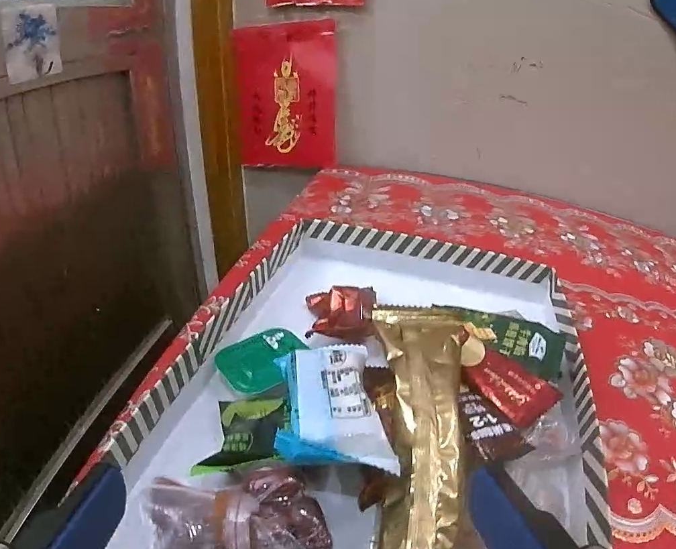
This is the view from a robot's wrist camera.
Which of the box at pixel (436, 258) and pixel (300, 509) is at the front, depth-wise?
Pretty sure it's pixel (300, 509).

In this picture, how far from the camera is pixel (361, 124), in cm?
Close to 65.4 centimetres.

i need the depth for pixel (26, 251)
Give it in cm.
Roughly 33.4 centimetres from the viewpoint.

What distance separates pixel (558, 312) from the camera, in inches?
Maybe 11.0 inches.

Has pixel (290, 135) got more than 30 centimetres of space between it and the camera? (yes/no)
yes

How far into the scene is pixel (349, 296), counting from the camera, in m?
It's roughly 0.259 metres from the lens.

